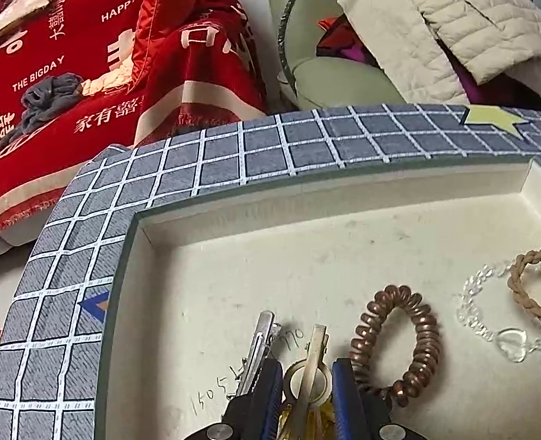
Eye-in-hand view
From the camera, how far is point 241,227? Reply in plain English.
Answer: Along the camera's viewing axis, point 241,227 is 8.3 in out.
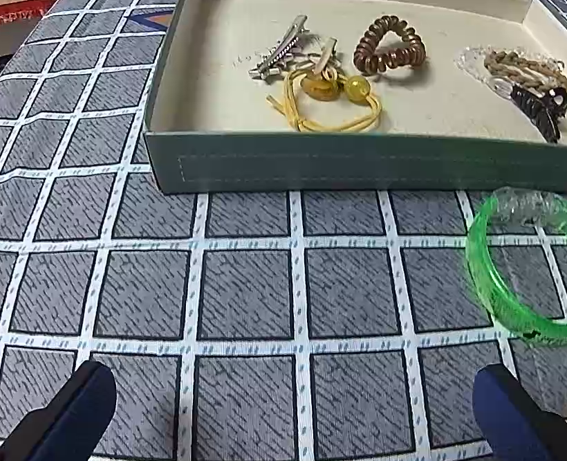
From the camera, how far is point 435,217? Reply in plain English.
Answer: Along the camera's viewing axis, point 435,217 is 7.1 in out.
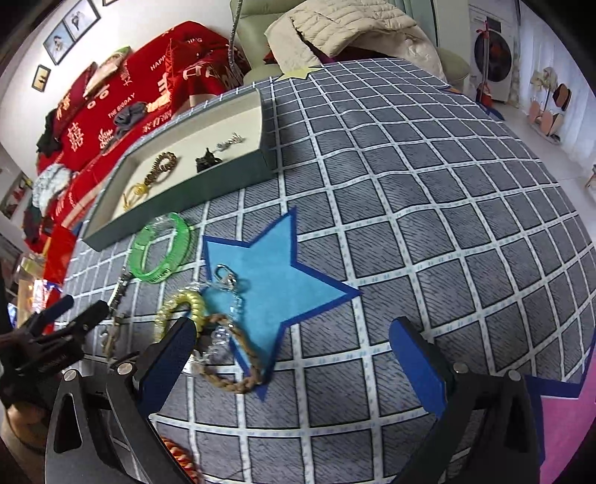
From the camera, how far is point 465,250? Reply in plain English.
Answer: Along the camera's viewing axis, point 465,250 is 4.9 in out.
